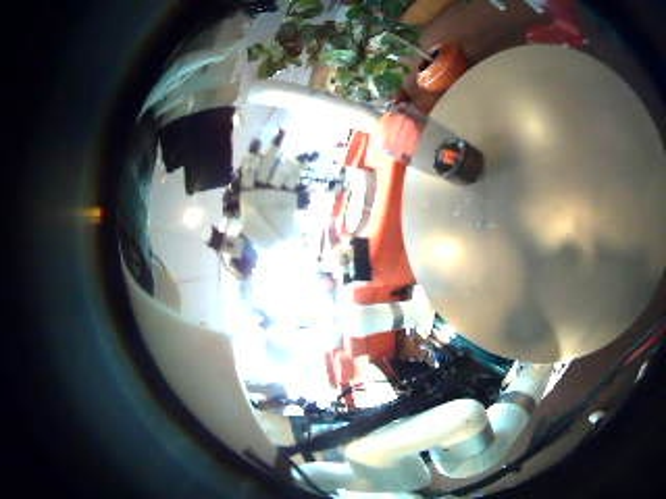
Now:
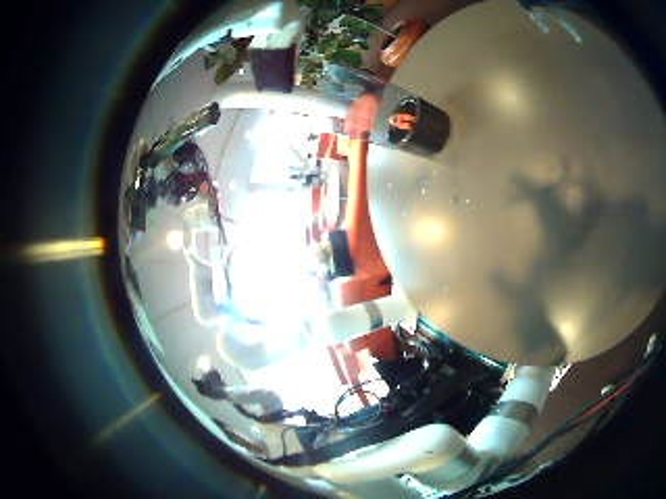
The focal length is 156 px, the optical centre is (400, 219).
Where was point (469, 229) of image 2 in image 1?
[491, 248]
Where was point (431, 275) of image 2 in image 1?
[455, 283]
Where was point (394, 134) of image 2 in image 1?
[439, 166]
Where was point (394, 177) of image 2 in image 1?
[429, 200]
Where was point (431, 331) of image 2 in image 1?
[445, 335]
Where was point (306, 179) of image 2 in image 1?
[329, 184]
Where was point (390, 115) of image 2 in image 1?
[438, 150]
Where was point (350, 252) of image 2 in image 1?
[370, 259]
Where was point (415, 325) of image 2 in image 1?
[429, 330]
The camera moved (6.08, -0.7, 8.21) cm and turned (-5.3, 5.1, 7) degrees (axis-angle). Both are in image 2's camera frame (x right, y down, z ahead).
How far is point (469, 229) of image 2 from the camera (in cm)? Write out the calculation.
Match in image 1: (491, 248)
Lens distortion: too large to triangulate
Estimated depth ~ 26.3 cm
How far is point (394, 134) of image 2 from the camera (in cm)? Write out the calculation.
Match in image 1: (439, 166)
Lens distortion: too large to triangulate
Estimated depth ~ 27.2 cm
